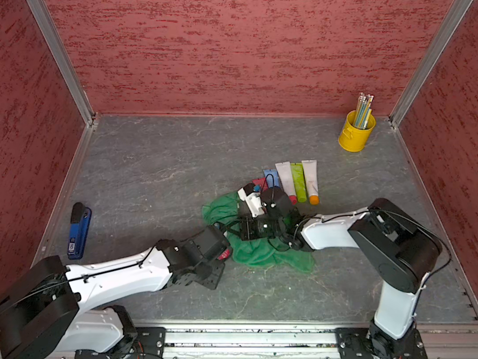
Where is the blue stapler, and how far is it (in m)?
(81, 215), 0.938 m
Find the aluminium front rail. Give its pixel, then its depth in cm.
(357, 341), 75.4 cm
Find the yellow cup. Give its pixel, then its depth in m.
(352, 138), 1.081 m
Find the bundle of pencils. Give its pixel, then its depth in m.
(364, 107), 1.059 m
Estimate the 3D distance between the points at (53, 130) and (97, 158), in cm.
16.3
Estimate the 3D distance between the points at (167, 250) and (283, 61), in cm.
72.8
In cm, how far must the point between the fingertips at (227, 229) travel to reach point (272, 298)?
21.4
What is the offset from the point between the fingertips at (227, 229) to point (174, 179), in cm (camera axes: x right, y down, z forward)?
-17.3, -12.6, 13.9
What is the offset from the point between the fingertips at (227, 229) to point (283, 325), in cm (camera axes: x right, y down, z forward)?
13.9, 20.4, -12.9
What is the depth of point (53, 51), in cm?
101.7
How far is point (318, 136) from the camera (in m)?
1.177
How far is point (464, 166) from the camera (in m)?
0.919
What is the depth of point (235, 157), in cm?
111.9
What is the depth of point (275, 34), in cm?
99.4
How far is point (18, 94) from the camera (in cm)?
85.6
